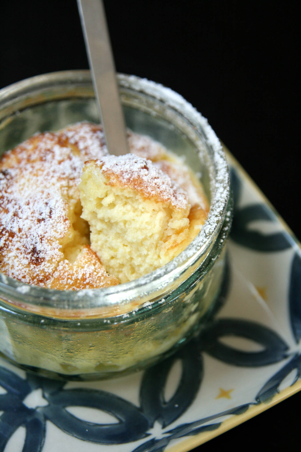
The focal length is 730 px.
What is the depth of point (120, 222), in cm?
22.3
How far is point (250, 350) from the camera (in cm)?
25.2
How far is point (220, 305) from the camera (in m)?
0.264
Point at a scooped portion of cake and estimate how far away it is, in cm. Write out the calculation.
Location: (139, 212)
Opposite edges: (97, 159), (174, 256)
Apparent size = √((174 - 97)² + (256 - 159)²) = 124 px
True size ≈ 3.8 cm
Distance from the camera = focal length × true size / apparent size = 730 × 3.8 / 124 = 22.4 cm
